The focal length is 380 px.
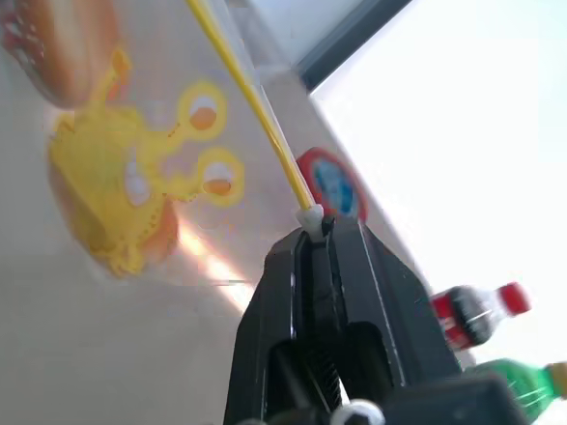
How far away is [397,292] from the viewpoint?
0.064 m

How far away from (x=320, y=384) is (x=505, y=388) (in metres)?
0.030

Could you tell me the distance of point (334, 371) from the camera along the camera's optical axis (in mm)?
70

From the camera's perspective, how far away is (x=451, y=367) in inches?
2.27

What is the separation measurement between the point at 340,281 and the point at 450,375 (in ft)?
0.073

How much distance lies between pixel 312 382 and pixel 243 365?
0.040 ft

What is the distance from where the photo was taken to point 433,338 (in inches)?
2.33

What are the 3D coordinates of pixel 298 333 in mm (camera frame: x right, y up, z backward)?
(3, -20, -64)

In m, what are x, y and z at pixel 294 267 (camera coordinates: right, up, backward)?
(0.002, -0.011, -0.077)

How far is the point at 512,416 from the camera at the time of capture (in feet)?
0.150

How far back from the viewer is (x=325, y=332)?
6.5 centimetres

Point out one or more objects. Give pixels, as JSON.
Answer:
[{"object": "bag", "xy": [127, 171]}]

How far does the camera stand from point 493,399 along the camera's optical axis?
47mm

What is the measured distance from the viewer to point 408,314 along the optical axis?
6.0cm
